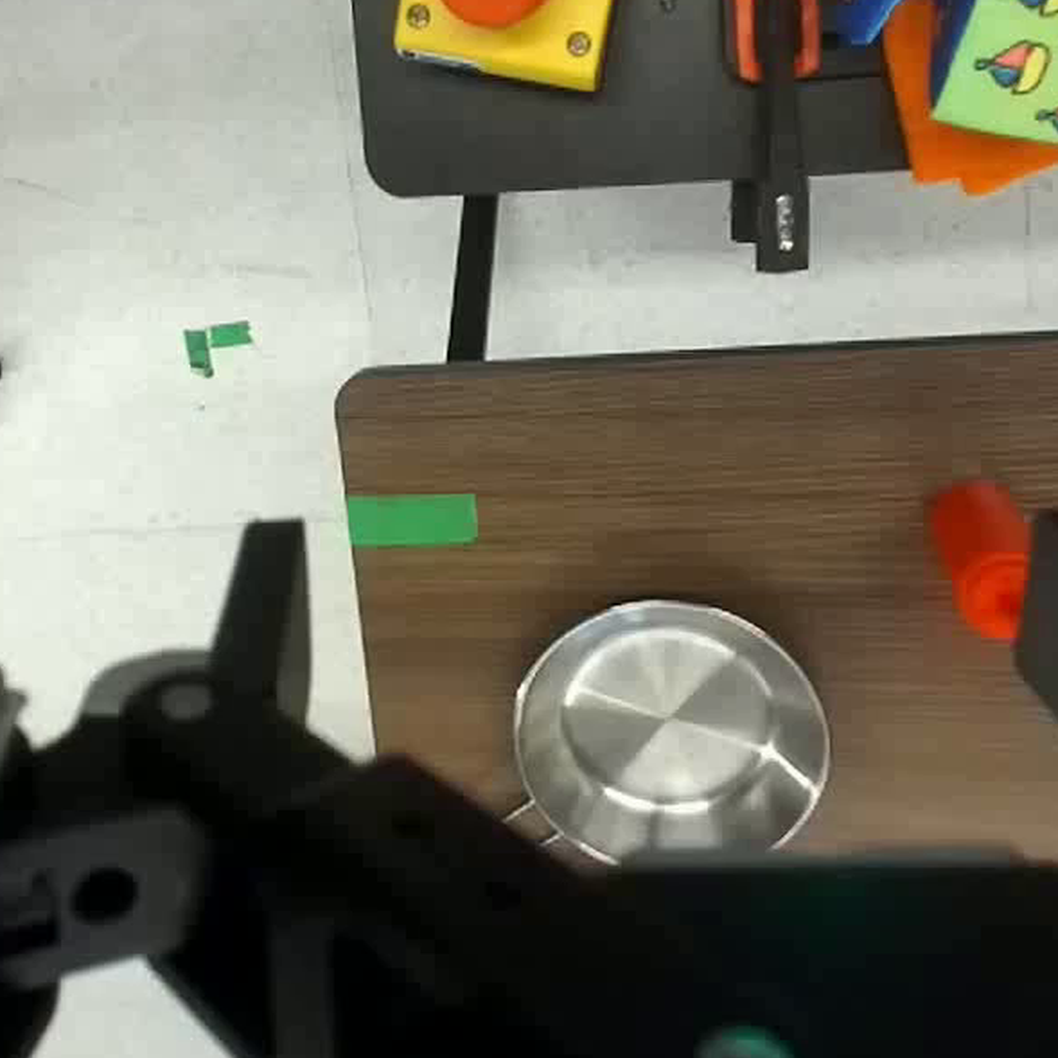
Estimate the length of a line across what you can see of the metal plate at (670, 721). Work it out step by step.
Actual size: about 13.7 cm
Opposite edges: (516, 741), (822, 714)
Size in pixels = sqrt((822 - 516)^2 + (741 - 714)^2) = 307 px
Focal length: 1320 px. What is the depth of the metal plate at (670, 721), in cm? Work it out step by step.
Distance from the camera = focal length * actual size / size in pixels = 1320 * 13.7 / 307 = 58.9 cm
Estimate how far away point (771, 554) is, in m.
0.585
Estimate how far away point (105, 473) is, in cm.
142.4
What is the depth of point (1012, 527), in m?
0.510
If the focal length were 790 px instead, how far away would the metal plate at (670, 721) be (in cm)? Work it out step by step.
Distance from the camera = focal length * actual size / size in pixels = 790 * 13.7 / 307 = 35.3 cm
